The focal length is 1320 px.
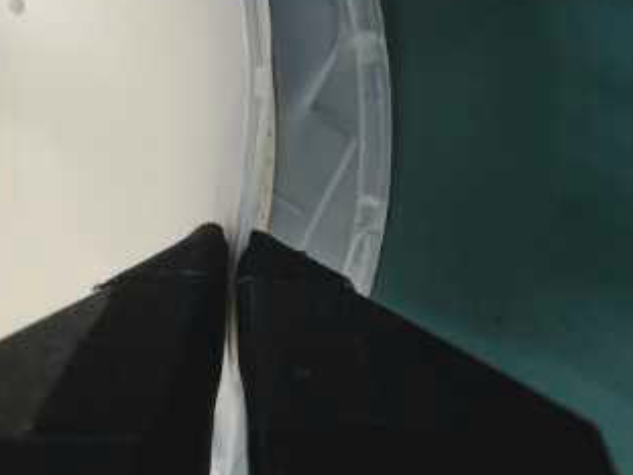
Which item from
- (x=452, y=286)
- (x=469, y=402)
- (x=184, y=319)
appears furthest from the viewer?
(x=452, y=286)

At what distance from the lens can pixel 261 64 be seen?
0.492ft

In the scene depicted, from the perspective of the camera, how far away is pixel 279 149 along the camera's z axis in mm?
160

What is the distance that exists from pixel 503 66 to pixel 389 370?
7.1cm

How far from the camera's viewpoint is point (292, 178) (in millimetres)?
161

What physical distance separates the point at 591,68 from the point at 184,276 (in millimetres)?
57

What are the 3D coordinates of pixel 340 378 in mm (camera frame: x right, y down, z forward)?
(2, 10, 99)

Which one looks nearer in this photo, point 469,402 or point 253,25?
point 469,402

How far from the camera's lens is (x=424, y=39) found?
0.540 feet

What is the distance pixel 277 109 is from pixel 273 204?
0.48 inches

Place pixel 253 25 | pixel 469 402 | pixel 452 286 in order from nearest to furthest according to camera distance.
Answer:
pixel 469 402 → pixel 253 25 → pixel 452 286

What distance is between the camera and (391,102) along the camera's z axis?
16.1 centimetres

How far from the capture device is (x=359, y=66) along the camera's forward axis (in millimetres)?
155

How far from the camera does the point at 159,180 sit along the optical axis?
0.521 ft

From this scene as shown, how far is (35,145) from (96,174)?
0.012 meters

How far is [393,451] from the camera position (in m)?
0.084

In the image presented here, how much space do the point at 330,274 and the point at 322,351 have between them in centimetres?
2.7

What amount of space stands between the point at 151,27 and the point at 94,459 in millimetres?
77

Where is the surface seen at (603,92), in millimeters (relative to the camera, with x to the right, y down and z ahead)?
(34, -17, 158)

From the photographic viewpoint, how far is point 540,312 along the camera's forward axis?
0.557ft

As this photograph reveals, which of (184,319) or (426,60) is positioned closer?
(184,319)

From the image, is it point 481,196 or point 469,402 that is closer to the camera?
point 469,402

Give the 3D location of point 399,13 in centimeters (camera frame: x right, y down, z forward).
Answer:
(1.0, -2.8, 16.5)
